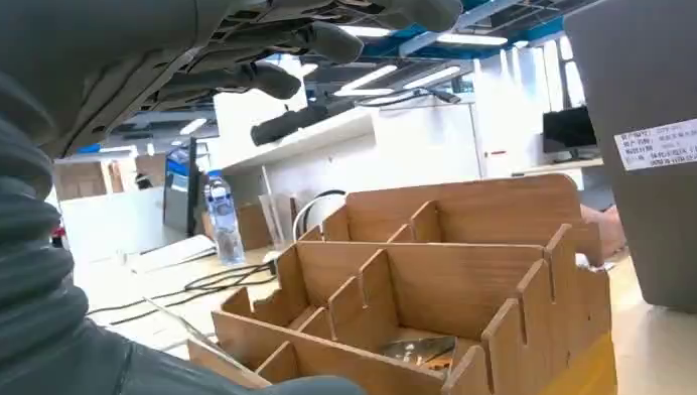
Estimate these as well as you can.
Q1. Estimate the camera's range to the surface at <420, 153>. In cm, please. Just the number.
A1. 61.8

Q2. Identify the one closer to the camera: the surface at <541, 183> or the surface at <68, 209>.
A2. surface at <541, 183>

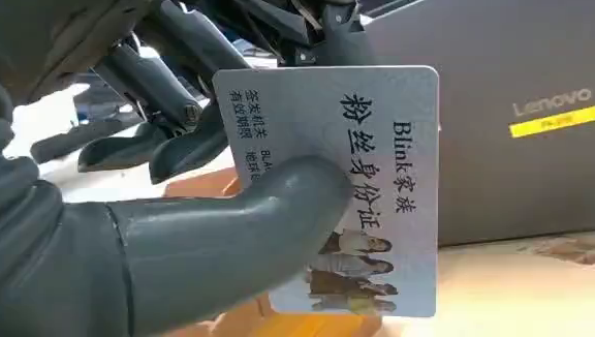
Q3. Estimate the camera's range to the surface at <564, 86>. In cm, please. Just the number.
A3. 34.7

